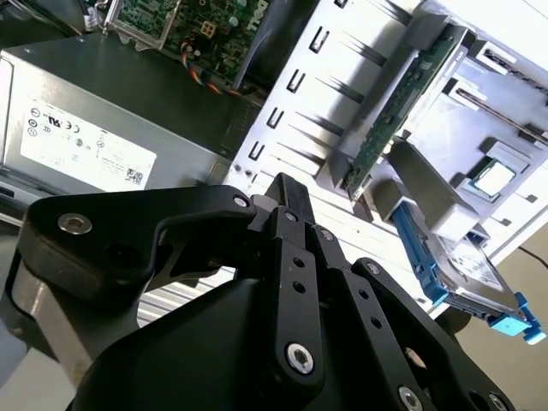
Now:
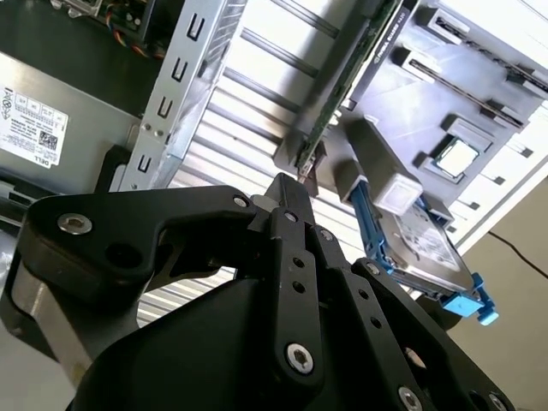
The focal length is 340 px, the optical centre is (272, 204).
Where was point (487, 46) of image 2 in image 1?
[532, 76]
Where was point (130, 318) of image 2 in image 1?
on the gripper
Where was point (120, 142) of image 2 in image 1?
[201, 178]
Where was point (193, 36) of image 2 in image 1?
[292, 88]
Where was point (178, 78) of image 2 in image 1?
[273, 125]
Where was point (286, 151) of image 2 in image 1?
[329, 172]
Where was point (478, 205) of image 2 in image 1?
[509, 222]
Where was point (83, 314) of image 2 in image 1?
on the gripper
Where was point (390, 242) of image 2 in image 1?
[440, 265]
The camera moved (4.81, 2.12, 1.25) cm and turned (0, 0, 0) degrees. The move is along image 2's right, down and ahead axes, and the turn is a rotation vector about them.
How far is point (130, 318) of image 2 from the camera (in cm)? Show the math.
In image 1: it moves with the camera, so can't triangulate
Estimated depth ≈ 7.0 cm
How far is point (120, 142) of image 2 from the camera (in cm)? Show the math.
In image 1: (201, 178)
Lens distortion: small
Corrected for the turn = (201, 178) rotated by (0, 0, 0) degrees = (201, 178)
Disparity in x = 201 − 120 = 81 px
Pixels from centre = 201 − 272 = -71 px
Depth = (focal length × move right − pixels from centre × move ahead) / disparity = (340 × 4.81 − (-71) × 1.25) / 81 = (1635.4 − (-88.75)) / 81 = 1724.15 / 81 = 21.3 cm
